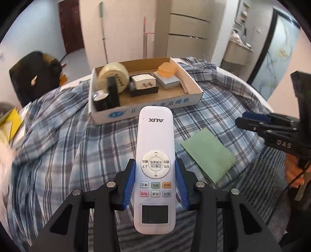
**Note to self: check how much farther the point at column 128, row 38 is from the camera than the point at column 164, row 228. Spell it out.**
One hundred nine centimetres.

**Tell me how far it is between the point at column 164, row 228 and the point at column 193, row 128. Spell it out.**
Nineteen centimetres.

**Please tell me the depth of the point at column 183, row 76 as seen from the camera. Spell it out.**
Thirty centimetres.

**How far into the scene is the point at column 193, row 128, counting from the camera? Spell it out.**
Twenty-three centimetres.

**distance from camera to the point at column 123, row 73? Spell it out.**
Twenty-three centimetres.

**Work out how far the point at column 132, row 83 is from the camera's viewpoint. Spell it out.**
Twenty-six centimetres.

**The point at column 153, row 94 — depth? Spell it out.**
Twenty-eight centimetres.

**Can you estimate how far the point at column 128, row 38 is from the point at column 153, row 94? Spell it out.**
One hundred forty-five centimetres.

